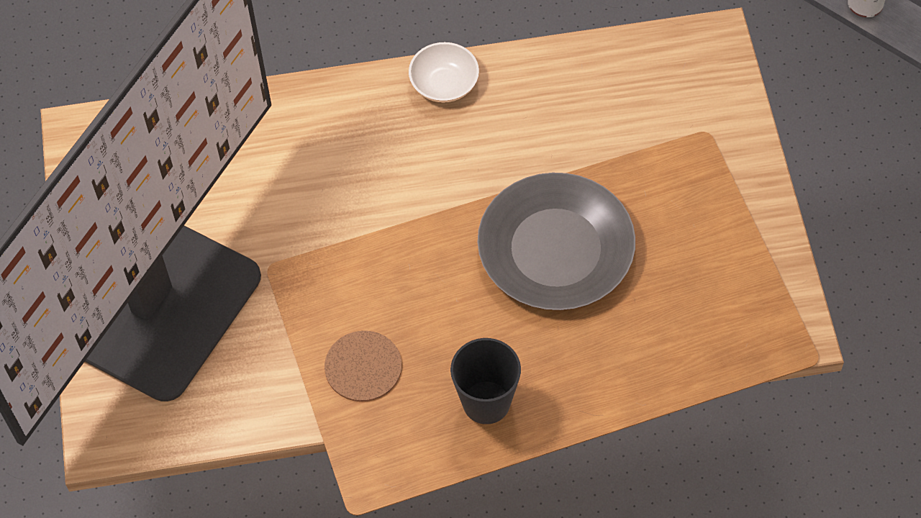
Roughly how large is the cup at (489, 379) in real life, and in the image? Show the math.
Actual size ~ 10.0 cm
Edges: (473, 339), (504, 416)
Size in the image = sqrt((504 - 473)**2 + (416 - 339)**2) = 83 px
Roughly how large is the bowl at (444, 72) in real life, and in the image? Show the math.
Actual size ~ 9.2 cm
Edges: (409, 72), (478, 72)
Size in the image = 478 - 409 = 69 px
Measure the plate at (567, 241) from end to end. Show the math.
Actual size ~ 19.7 cm
Edges: (478, 241), (634, 241)
Size in the image = 634 - 478 = 156 px
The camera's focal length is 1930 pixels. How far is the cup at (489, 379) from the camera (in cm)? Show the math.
Depth = focal length * actual size / size in the image = 1930 * 10.0 / 83 = 232.5 cm
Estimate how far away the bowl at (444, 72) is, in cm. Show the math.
Depth = focal length * actual size / size in the image = 1930 * 9.2 / 69 = 257.3 cm
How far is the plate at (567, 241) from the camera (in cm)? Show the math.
Depth = focal length * actual size / size in the image = 1930 * 19.7 / 156 = 243.7 cm
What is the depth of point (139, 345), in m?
2.386
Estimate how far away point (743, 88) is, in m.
2.563
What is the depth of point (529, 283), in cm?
241.7
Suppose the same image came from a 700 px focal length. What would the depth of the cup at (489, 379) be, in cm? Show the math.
Depth = focal length * actual size / size in the image = 700 * 10.0 / 83 = 84.3 cm
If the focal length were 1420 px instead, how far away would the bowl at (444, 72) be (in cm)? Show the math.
Depth = focal length * actual size / size in the image = 1420 * 9.2 / 69 = 189.3 cm
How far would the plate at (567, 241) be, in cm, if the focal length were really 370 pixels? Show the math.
Depth = focal length * actual size / size in the image = 370 * 19.7 / 156 = 46.7 cm
